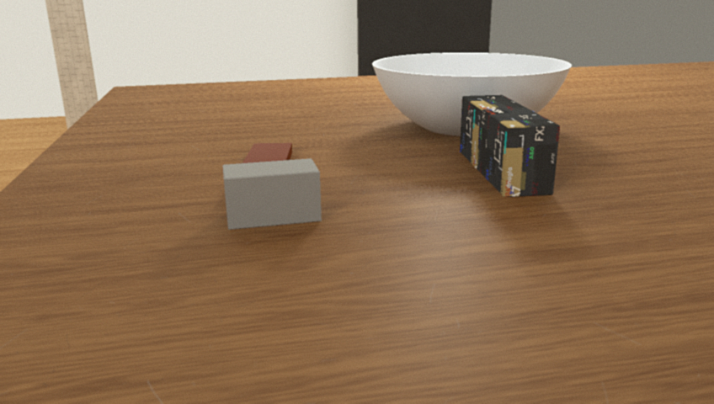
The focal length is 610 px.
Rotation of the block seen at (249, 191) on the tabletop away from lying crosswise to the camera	13 degrees
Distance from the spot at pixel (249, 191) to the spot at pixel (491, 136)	6.3 in
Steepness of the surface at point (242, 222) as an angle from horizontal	90 degrees
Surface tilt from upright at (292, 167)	90 degrees
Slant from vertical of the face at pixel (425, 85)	19 degrees
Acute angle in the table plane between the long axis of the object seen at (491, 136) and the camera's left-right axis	85 degrees
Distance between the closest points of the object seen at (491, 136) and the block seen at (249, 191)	4.5 in
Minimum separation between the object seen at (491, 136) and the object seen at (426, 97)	0.3 in
